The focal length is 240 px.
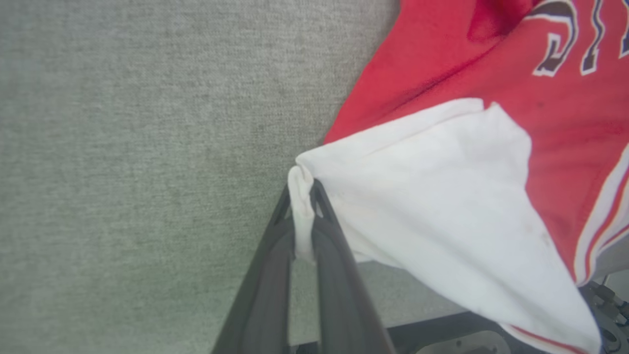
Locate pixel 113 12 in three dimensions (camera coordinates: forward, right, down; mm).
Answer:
(97, -84, -66)

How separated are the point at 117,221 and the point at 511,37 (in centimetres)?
19.2

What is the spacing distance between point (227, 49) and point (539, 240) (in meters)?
0.181

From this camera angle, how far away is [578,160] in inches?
4.90

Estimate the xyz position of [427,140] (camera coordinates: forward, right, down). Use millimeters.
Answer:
(107, 51, -13)

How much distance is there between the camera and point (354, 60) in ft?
0.358

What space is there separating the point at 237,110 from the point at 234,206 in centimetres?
4.1

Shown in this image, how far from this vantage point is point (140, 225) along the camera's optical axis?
9.7 cm

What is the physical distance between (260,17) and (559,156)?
167mm

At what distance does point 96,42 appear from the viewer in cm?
9.5

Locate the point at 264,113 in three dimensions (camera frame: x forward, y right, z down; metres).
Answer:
(0.103, -0.021, -0.024)

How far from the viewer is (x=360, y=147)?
103 millimetres

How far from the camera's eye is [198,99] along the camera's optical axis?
99 mm

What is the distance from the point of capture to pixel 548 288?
0.122 metres

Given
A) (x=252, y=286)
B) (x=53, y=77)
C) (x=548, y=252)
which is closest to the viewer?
(x=252, y=286)

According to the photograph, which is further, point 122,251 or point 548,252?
point 548,252

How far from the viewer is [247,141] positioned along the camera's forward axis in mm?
102

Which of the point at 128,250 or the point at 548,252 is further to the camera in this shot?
the point at 548,252

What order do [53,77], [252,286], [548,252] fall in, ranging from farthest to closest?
[548,252]
[53,77]
[252,286]

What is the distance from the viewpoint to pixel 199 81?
0.327 ft

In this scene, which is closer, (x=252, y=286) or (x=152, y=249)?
(x=252, y=286)

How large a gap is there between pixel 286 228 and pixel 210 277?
0.050m

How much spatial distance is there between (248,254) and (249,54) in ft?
0.282
